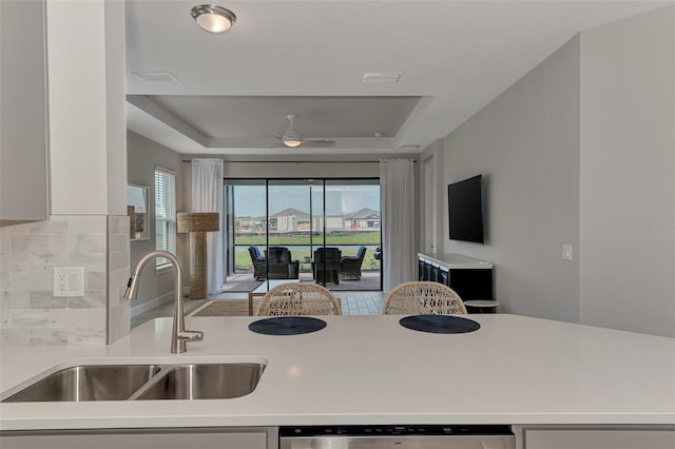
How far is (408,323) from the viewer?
171cm

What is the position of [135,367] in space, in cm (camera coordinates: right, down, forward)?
(-71, 50, 130)

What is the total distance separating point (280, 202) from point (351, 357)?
236 inches

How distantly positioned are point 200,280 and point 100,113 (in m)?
5.34

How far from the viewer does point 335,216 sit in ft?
23.4

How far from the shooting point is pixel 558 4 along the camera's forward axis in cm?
214

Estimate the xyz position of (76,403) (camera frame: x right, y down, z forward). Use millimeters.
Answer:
(-703, 481, 1001)

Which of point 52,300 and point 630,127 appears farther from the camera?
point 630,127

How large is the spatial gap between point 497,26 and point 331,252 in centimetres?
520

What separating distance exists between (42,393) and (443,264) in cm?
359

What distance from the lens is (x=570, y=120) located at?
2.54 meters

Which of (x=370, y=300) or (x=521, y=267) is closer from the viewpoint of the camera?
(x=521, y=267)

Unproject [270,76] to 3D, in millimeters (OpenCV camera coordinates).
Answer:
(-565, -1250, 3137)

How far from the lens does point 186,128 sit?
5410 mm

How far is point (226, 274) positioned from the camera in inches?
279

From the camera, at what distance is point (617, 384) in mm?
1059

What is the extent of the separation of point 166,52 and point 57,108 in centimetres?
150

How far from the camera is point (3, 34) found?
1.19 metres

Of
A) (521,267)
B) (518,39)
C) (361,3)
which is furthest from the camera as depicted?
(521,267)

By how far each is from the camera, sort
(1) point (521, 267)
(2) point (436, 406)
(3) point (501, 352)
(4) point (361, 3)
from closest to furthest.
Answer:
(2) point (436, 406) → (3) point (501, 352) → (4) point (361, 3) → (1) point (521, 267)

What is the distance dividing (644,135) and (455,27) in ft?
4.42

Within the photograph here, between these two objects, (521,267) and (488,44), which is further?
(521,267)

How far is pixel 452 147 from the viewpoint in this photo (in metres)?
5.20
